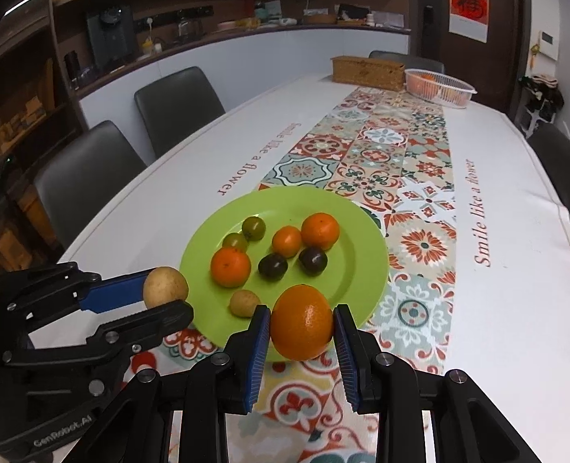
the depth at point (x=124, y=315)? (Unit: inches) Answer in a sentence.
Point (x=124, y=315) is at a depth of 9.6 in.
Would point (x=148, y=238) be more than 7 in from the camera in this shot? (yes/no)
yes
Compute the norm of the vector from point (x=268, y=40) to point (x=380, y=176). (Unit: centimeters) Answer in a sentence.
Point (x=268, y=40) and point (x=380, y=176) sit about 158.4 cm from each other.
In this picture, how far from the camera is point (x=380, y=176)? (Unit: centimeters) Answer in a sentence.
Point (x=380, y=176) sits 36.2 cm from the camera.
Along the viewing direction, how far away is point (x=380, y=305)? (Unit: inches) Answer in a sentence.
Relative to the camera, point (x=380, y=305) sits at a depth of 8.7 in.
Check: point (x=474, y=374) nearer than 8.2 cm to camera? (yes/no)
no
